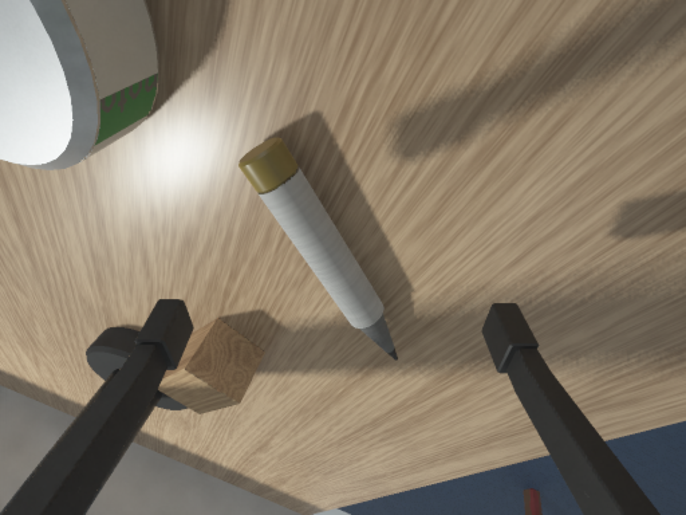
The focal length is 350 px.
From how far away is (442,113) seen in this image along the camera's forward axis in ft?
0.341

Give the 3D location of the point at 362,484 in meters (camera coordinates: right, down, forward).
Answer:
(0.020, 0.236, 0.368)

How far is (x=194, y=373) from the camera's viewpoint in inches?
7.63

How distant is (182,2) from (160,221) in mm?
98

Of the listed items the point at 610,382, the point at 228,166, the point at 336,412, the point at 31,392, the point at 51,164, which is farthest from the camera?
the point at 31,392

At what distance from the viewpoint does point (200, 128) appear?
0.129 metres

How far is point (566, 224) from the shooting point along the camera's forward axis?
0.384 ft

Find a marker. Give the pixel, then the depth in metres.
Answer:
[315,236], 0.129 metres

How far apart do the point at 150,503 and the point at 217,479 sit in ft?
0.295

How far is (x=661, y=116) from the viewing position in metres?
0.090

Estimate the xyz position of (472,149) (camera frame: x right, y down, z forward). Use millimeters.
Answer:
(40, -33, 109)

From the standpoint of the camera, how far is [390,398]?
0.228 m

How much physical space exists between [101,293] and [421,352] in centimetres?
21.0

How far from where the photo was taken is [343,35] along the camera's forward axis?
97 mm

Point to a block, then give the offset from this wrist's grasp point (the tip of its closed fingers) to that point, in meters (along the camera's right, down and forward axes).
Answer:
[213,369], offset (-0.072, 0.046, 0.094)

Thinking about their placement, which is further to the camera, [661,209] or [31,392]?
[31,392]

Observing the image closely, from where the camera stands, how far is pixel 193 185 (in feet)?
0.489

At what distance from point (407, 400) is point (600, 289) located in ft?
0.438

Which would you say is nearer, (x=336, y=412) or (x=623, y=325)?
(x=623, y=325)
